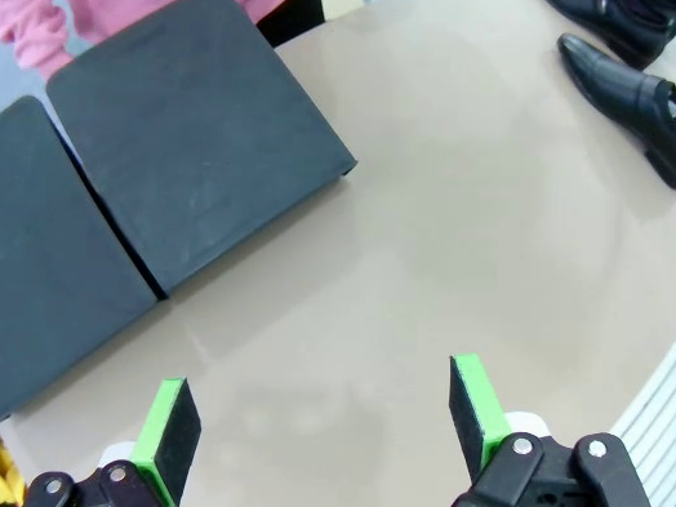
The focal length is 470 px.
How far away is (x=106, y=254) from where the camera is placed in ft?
1.233

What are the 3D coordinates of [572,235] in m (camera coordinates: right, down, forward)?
(0.271, -0.020, 0.495)

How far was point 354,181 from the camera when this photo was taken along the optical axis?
0.497 meters

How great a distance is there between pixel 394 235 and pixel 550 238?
0.597 feet

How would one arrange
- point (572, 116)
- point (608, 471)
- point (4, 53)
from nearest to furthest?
point (608, 471)
point (572, 116)
point (4, 53)

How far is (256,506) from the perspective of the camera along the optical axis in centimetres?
38.8

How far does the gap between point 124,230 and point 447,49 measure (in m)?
0.455

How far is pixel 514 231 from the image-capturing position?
1.609 ft

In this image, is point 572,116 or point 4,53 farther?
point 4,53

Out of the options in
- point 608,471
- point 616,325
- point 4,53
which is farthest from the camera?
point 4,53

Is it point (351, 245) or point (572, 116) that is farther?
point (572, 116)

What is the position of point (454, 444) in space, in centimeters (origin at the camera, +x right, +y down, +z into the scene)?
(11.4, 18.4, 41.7)

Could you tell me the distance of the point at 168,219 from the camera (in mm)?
392

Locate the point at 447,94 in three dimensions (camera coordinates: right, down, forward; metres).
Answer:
(0.135, -0.194, 0.543)

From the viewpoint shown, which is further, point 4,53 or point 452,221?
point 4,53

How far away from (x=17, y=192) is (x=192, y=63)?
0.210m

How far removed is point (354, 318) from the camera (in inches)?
17.76

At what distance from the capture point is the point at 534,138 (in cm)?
53.2

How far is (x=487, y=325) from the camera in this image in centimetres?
45.6

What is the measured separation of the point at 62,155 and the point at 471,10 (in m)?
0.566

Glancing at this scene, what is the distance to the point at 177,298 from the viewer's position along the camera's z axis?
1.461 ft

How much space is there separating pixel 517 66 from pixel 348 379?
0.460m

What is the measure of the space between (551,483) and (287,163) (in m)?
0.371
